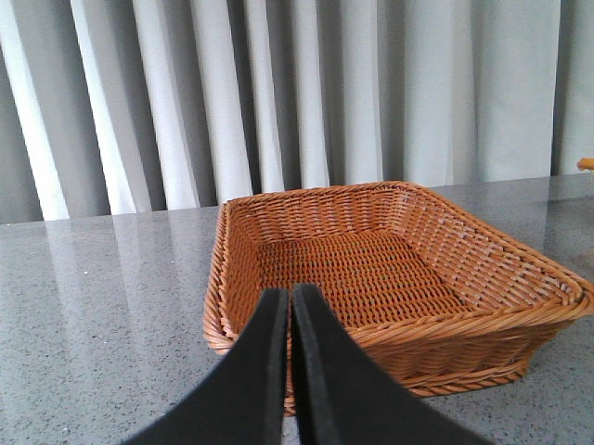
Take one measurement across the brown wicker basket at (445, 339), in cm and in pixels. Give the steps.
Real size ≈ 26.9 cm
Edge pixels: (214, 247), (571, 323)
Apparent size = √((571 − 214)² + (323 − 247)²) = 365 px
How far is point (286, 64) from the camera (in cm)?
73.6
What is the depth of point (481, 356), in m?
0.280
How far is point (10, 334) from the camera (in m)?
0.408
